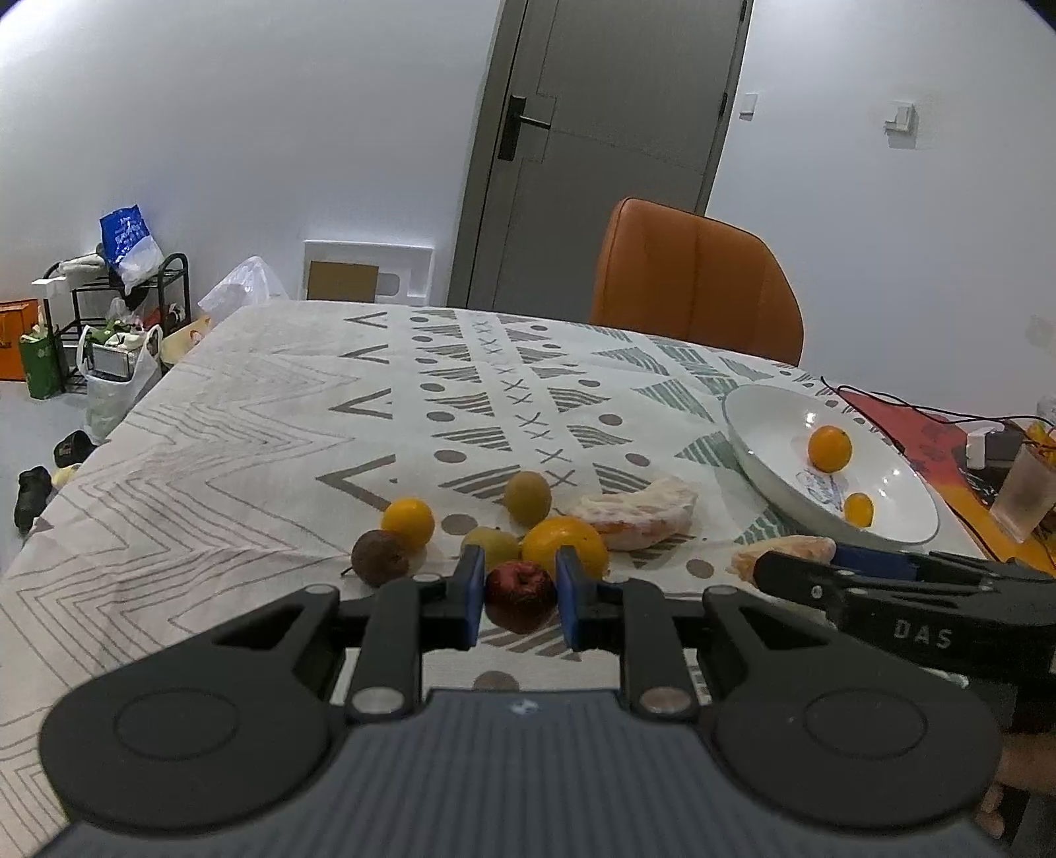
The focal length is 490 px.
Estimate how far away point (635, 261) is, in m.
0.733
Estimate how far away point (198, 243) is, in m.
1.382
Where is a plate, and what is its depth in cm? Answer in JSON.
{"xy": [771, 421], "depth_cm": 39.0}
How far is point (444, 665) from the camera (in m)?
0.177
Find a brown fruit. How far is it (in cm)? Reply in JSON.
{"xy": [379, 552], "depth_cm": 19.6}
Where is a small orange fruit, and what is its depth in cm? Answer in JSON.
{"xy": [830, 445], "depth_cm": 35.5}
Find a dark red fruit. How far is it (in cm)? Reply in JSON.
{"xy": [519, 588], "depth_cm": 12.7}
